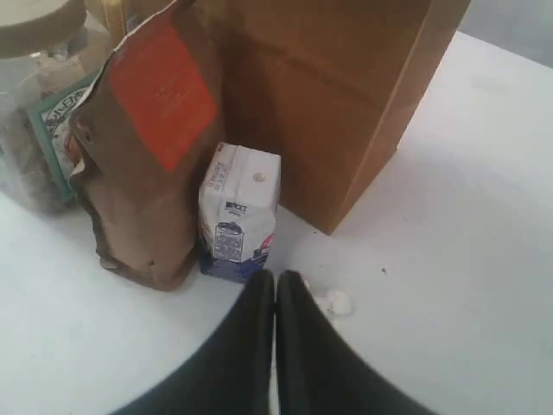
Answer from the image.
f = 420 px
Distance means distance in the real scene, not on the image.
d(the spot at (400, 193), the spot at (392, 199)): 1.2 centimetres
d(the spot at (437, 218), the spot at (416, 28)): 21.9 centimetres
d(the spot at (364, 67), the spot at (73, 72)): 18.4 centimetres
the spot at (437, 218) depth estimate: 39.8 centimetres
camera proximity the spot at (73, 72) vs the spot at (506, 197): The spot at (73, 72)
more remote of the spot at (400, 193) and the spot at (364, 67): The spot at (400, 193)
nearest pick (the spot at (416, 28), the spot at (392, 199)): The spot at (416, 28)
